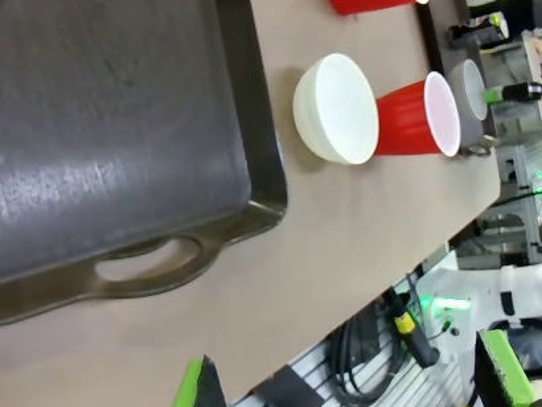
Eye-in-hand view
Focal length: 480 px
What's the depth to the cream-white bowl near (337, 109)? Measure in inches. Tell me briefly.
Approximately 18.2 inches.
Does the spot at pixel (41, 348) or the spot at pixel (395, 319) sit farther from the camera? Tell me briefly.
Probably the spot at pixel (395, 319).
Would you say the spot at pixel (387, 17) sits under 20 inches away from the camera? (Y/N)
N
Is the spot at pixel (83, 272) nearer to the camera than the spot at pixel (155, 193), or the other way round? Tell me briefly.
Looks like the spot at pixel (83, 272).
Camera-to-spot at pixel (180, 57) range? Measure in inches. Answer in a sentence.
I'd estimate 15.1 inches.
How far are the spot at pixel (83, 272) and the cream-white bowl near (337, 109) from each other? Measure in inches. Answer in a sentence.
It comes to 11.3 inches.
Estimate the camera's range to the spot at pixel (413, 254). Measure in inches. Tell me briefly.
25.5 inches.
